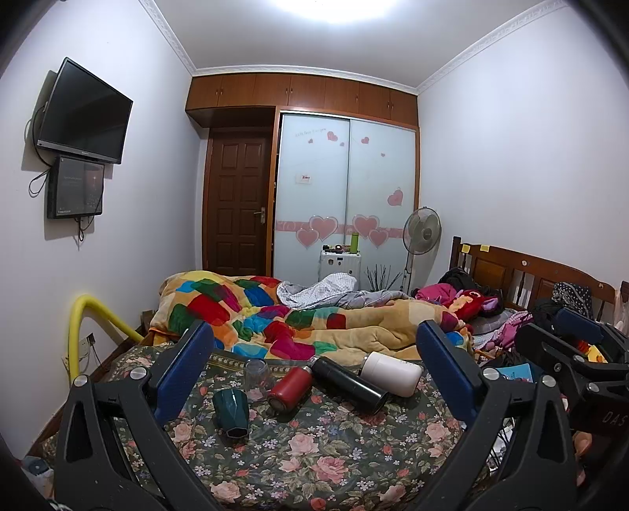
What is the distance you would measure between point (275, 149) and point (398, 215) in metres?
1.451

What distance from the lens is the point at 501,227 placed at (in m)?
1.263

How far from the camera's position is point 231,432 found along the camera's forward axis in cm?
34.2

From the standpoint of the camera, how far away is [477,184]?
149.7 cm

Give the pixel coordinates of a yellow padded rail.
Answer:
[73, 334]

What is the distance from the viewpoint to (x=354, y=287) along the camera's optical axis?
138.4 cm

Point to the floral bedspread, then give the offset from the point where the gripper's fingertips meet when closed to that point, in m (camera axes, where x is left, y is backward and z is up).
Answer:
(314, 451), offset (0.000, -0.204, -0.330)

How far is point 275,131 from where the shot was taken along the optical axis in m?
2.172

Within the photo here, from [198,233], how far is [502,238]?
3211mm

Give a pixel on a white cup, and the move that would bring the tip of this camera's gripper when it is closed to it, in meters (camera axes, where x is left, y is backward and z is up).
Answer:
(390,373), offset (-0.171, -0.347, -0.234)

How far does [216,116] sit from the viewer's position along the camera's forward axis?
2.291 metres

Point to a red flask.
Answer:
(289,386)

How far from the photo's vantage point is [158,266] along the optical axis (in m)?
1.906

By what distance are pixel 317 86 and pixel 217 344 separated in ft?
8.266

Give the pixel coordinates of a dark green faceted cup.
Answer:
(231, 412)

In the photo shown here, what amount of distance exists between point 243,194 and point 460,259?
2.494 m

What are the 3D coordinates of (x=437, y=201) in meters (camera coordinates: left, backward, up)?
(-1.183, -2.084, 0.506)

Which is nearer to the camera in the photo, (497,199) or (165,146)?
(497,199)

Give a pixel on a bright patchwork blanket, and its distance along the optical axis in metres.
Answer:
(274,314), 1.036 metres

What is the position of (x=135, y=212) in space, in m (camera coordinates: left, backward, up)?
(1.371, -1.463, 0.312)

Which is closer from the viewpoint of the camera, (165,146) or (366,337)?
(366,337)

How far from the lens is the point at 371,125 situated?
2.279m

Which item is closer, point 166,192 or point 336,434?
point 336,434
